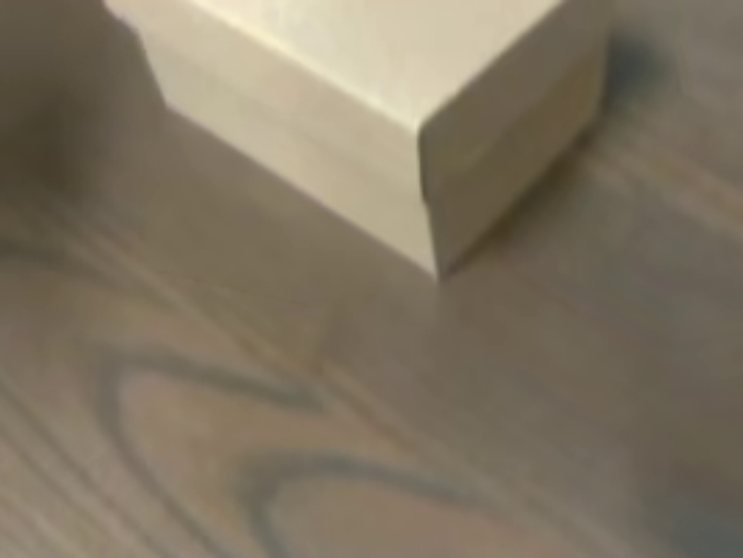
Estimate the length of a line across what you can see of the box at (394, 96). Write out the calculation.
True size ≈ 22.5 cm
Opposite edges: (164, 96), (597, 96)
Size in pixels = 597 - 164 = 433 px
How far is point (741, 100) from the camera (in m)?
0.47
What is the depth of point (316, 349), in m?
0.41
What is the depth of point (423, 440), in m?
0.39
